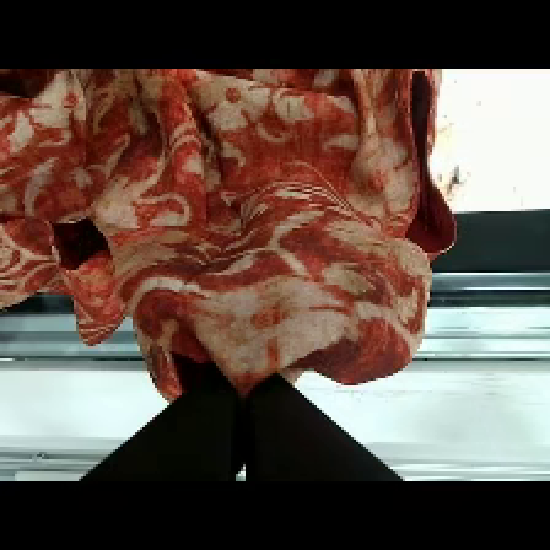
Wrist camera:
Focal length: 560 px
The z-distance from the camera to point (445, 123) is 34 centimeters.
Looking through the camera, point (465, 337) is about 39 centimeters away.
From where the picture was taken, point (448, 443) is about 42 centimeters away.
